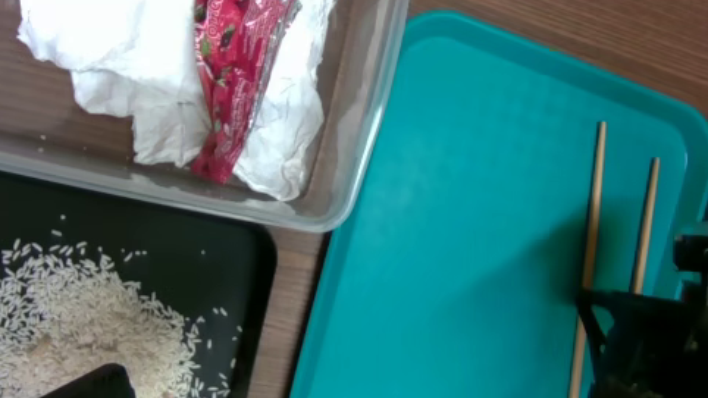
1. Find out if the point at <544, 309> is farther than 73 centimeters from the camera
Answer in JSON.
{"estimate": false}
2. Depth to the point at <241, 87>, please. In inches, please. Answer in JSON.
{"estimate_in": 11.4}
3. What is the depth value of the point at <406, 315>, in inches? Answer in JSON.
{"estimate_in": 14.1}
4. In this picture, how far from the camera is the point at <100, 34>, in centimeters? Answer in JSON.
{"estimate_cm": 29.5}
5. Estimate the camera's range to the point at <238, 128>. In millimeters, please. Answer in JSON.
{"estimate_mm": 289}
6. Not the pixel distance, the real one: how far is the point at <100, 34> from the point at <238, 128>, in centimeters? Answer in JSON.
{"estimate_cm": 10.2}
